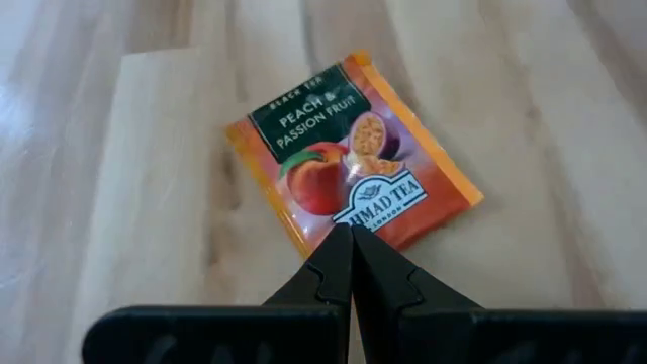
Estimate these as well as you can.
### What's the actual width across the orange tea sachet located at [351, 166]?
roughly 7 centimeters

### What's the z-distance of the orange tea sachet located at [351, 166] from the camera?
roughly 12 centimeters

